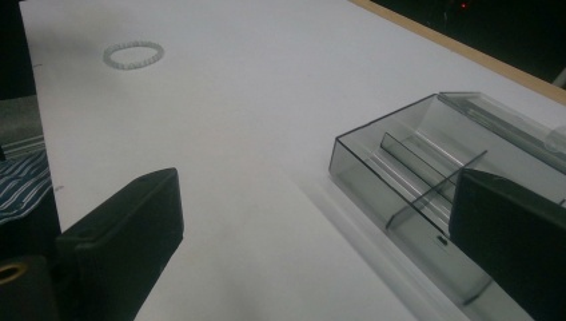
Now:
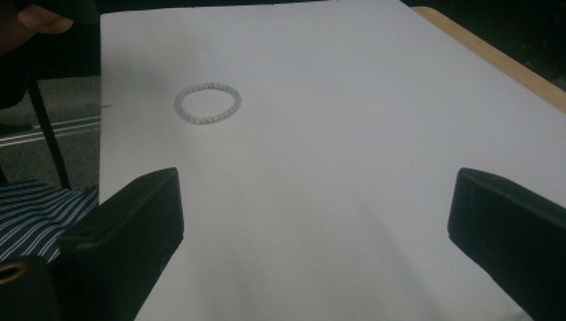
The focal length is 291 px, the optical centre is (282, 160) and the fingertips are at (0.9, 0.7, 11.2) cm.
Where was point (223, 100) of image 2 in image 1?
[147, 52]
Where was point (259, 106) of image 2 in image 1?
[181, 53]
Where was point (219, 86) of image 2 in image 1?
[143, 43]
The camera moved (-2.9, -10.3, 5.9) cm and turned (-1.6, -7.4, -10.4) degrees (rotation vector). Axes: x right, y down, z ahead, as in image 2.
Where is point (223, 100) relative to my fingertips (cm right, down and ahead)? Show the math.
Same point in image 1: (147, 52)
Lens distortion: small
With the camera's turn undone = (147, 52) rotated by (1.6, 7.4, 10.4) degrees = (210, 29)
Disparity in y = 29 - 100 = -71 px
Pixels from centre = 29 - 160 = -131 px
Depth = (focal length * move down - pixels from centre * move ahead) / disparity = (291 * (-10.3) - (-131) * 5.9) / (-71) = (-2997.3 - (-772.9)) / (-71) = -2224.4 / (-71) = 31.3 cm
Right of the camera = (x - centre x) * depth / focal length = (223 - 282) * 31.3 / 291 = -6.3 cm
Down from the camera = (y - centre y) * depth / focal length = (100 - 160) * 31.3 / 291 = -6.5 cm
From the fingertips = (right, down, depth) - fingertips = (-6.3, -6.5, 31.3) - (0.9, 0.7, 11.2) = (-7.2, -7.2, 20.1) cm
Would closing now pinch that exact spot? no
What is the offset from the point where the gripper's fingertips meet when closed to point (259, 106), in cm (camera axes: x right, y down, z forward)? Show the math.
Same point in image 1: (181, 53)
Lens distortion: small
With the camera's turn undone = (181, 53) rotated by (1.6, 7.4, 10.4) degrees = (241, 34)
Disparity in y = 34 - 106 = -72 px
Pixels from centre = 34 - 160 = -126 px
Depth = (focal length * move down - pixels from centre * move ahead) / disparity = (291 * (-10.3) - (-126) * 5.9) / (-72) = (-2997.3 - (-743.4)) / (-72) = -2253.9 / (-72) = 31.3 cm
Right of the camera = (x - centre x) * depth / focal length = (259 - 282) * 31.3 / 291 = -2.5 cm
Down from the camera = (y - centre y) * depth / focal length = (106 - 160) * 31.3 / 291 = -5.8 cm
From the fingertips = (right, down, depth) - fingertips = (-2.5, -5.8, 31.3) - (0.9, 0.7, 11.2) = (-3.4, -6.5, 20.1) cm
Would closing now pinch that exact spot? no
